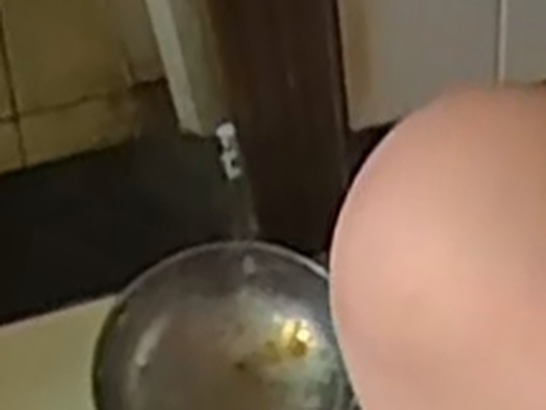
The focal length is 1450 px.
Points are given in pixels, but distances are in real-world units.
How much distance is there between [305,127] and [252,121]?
0.029m

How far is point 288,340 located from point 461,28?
20.0 centimetres

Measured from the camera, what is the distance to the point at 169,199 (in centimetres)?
94.6

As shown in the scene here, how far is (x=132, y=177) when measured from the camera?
37.20 inches

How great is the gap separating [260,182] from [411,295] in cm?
46.2

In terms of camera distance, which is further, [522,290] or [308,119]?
[308,119]

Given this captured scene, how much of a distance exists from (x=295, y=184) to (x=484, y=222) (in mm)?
462

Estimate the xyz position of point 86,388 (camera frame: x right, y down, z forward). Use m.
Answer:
(-0.104, 0.103, 0.825)

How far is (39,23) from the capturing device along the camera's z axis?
100.8cm

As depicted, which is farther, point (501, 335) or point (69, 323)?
point (69, 323)

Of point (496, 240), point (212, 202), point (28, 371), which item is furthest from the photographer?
point (212, 202)

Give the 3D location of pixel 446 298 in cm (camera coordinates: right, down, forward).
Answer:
(4.3, 2.3, 35.7)

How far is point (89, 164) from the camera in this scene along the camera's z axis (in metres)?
0.948

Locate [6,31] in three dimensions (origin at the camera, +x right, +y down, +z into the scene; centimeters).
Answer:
(-18.3, -12.0, 102.6)

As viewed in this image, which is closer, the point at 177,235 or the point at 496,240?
the point at 496,240

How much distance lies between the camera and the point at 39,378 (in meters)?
0.844

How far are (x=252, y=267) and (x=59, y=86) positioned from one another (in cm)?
24.3

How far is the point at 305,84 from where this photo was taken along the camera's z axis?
0.746 m

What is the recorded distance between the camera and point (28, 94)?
1.012 m

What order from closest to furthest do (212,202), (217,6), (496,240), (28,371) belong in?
(496,240)
(217,6)
(28,371)
(212,202)

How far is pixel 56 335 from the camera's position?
2.806 ft

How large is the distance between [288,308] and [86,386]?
4.78 inches

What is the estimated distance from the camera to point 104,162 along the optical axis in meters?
0.947
